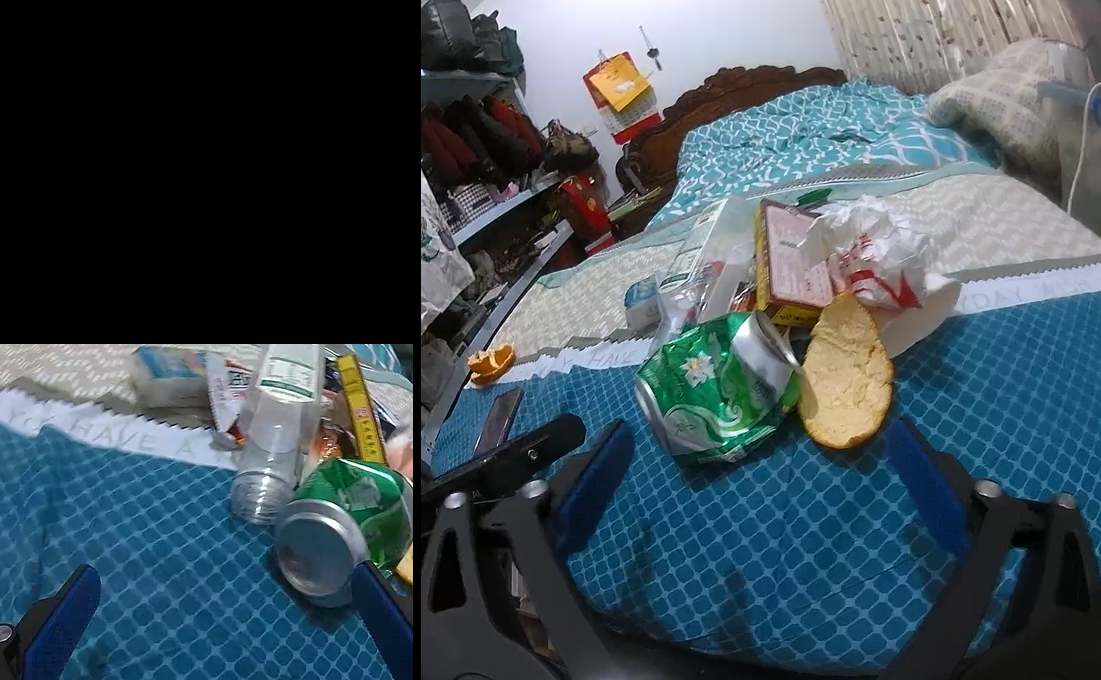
| distant one of the crushed green can at pixel 343,521, the yellow box at pixel 362,415 | the yellow box |
| distant one of the blue checked bedspread at pixel 143,547, point 147,426 | point 147,426 |
| distant one of point 183,594, the tissue pack at pixel 169,376 | the tissue pack at pixel 169,376 |
| distant one of point 217,373, point 76,617 | point 217,373 |
| distant one of point 68,668, point 289,451 | point 289,451 |
| point 220,517 camera distance | 21.4 centimetres |
